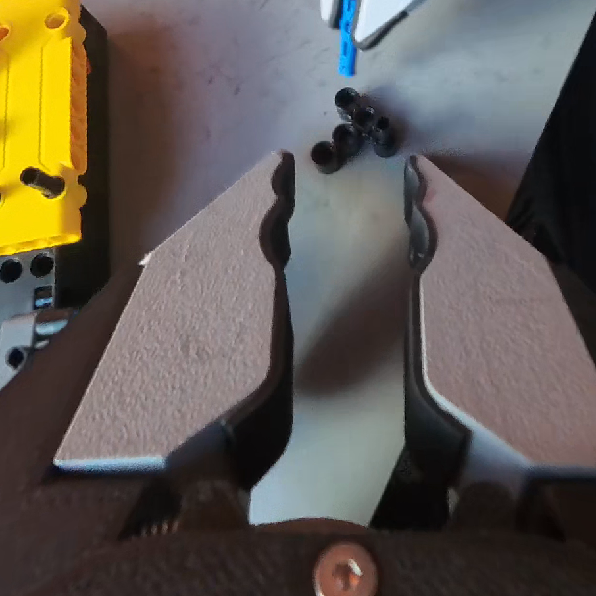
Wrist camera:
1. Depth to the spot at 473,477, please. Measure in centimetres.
roughly 7.2cm
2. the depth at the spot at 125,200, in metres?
roughly 0.165m
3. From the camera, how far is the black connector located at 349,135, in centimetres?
roughly 14.9cm
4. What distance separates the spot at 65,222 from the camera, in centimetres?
roughly 13.0cm
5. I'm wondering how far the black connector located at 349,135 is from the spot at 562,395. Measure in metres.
roughly 0.101m
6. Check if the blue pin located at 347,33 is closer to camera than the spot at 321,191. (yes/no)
yes
